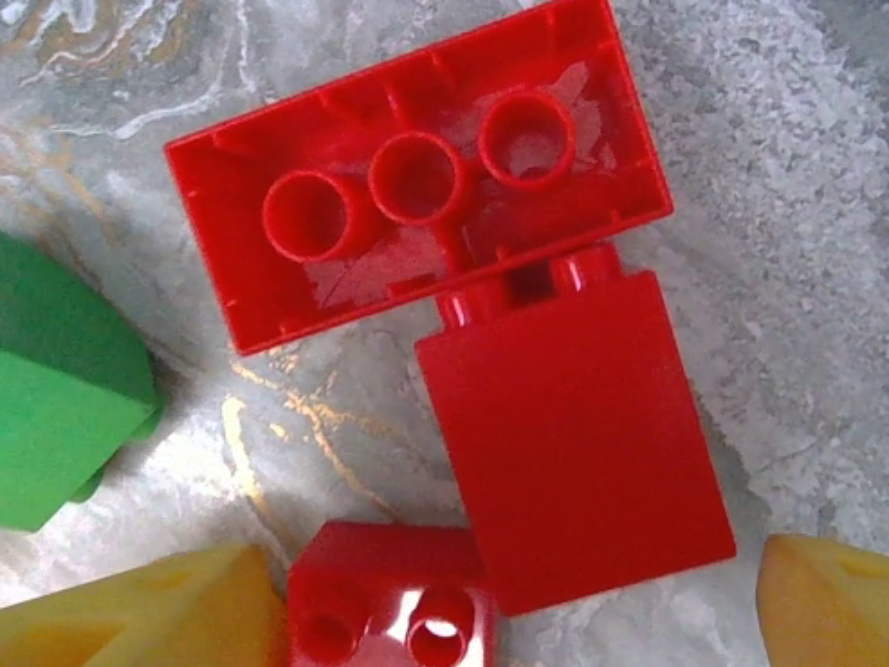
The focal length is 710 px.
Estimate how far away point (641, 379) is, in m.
0.09
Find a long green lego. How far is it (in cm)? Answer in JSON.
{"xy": [42, 388], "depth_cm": 9.9}
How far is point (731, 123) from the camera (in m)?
0.11
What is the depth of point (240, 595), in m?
0.09
